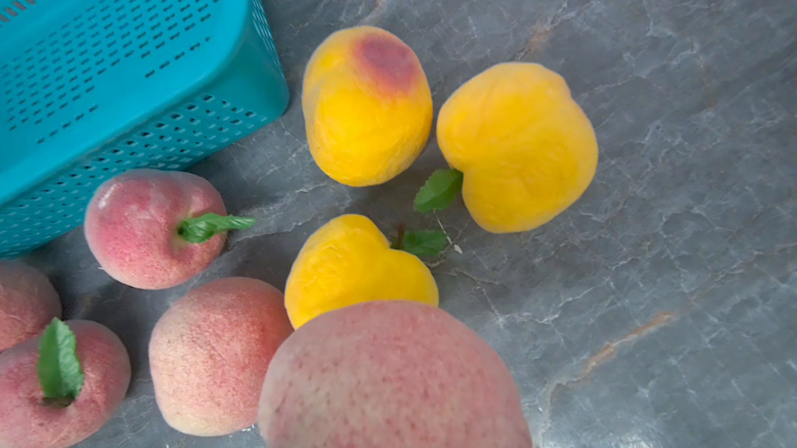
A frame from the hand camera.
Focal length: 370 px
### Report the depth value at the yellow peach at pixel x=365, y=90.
175 mm.

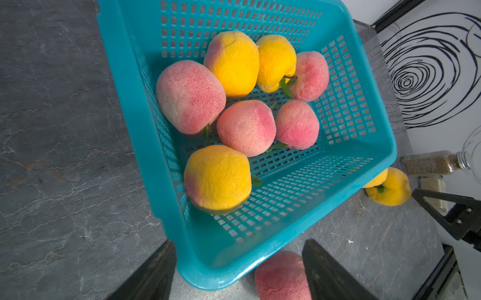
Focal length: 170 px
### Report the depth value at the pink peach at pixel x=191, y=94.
162 mm.

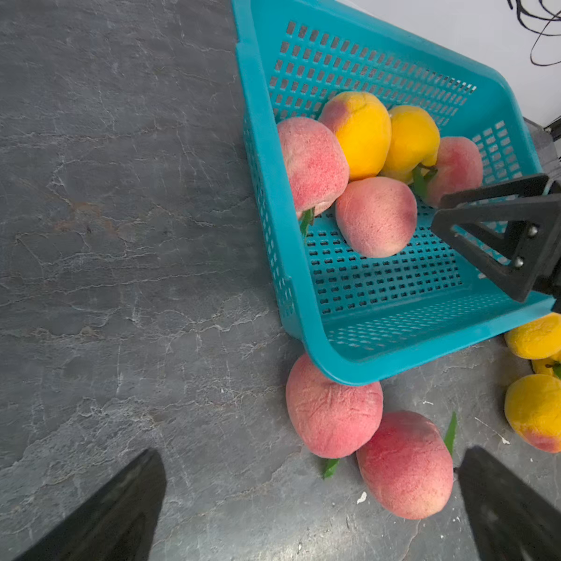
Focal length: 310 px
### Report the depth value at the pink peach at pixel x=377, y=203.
270 mm.

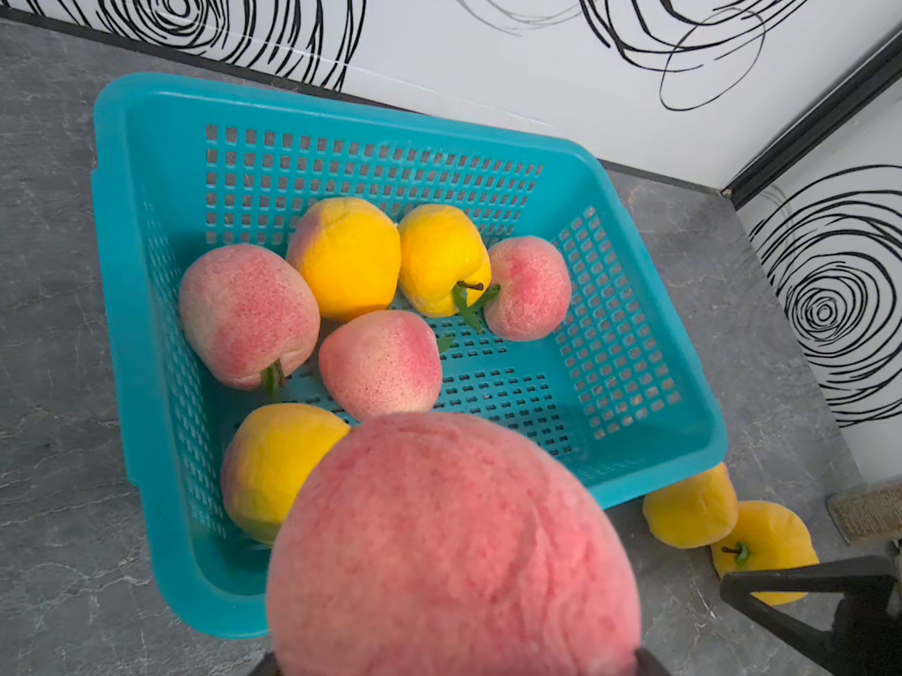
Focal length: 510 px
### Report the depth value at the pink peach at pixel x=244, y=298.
261 mm.

